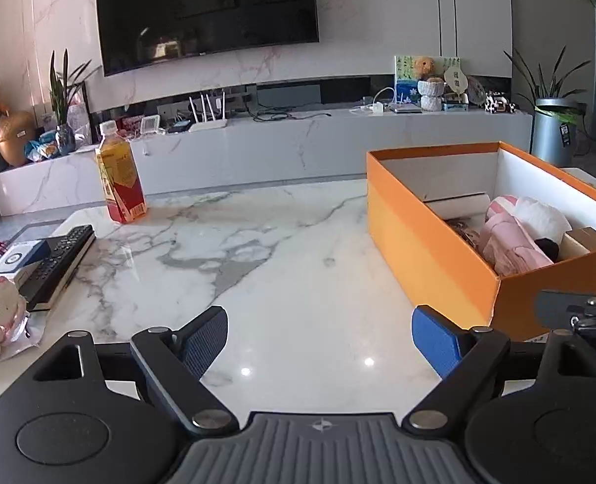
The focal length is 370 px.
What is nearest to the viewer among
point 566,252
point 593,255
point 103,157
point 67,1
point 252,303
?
point 593,255

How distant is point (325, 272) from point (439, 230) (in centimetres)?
19.1

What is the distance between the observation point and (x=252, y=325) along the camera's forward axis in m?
0.364

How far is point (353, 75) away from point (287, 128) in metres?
0.505

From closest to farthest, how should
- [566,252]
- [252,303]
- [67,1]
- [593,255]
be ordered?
[593,255] < [566,252] < [252,303] < [67,1]

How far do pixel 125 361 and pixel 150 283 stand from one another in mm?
383

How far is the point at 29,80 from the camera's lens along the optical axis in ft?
5.785

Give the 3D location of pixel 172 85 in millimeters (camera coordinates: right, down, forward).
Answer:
(-724, -872, 1858)

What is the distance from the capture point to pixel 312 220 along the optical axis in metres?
0.553

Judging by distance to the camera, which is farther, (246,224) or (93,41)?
(93,41)

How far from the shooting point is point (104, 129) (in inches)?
21.48

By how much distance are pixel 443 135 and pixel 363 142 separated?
1.416ft

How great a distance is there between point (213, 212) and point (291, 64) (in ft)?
4.926

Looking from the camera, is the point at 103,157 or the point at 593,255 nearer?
the point at 593,255

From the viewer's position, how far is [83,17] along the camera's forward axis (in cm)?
160.3

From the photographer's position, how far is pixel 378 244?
46.1cm

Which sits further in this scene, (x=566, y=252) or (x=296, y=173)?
(x=296, y=173)

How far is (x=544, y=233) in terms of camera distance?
287mm

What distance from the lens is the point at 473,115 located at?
1.698m

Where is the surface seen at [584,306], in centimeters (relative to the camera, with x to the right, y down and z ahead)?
(9.4, 2.3, 9.3)

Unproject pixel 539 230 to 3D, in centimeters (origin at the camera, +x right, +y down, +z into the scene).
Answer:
(22.6, -0.8, 29.1)

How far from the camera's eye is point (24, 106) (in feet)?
6.073

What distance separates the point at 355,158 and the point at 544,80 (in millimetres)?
1372
